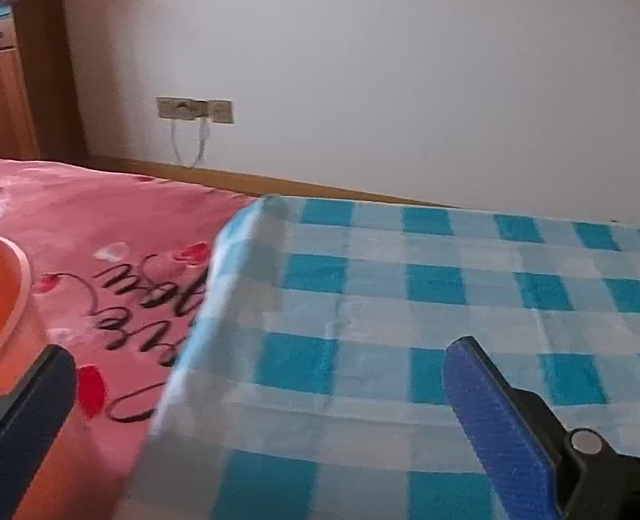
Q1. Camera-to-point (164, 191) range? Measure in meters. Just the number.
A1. 0.76

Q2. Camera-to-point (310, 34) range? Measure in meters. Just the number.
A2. 1.39

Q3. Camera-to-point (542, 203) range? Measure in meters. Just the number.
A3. 1.50

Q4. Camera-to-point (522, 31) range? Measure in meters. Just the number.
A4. 1.19

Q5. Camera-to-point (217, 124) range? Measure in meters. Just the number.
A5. 1.69

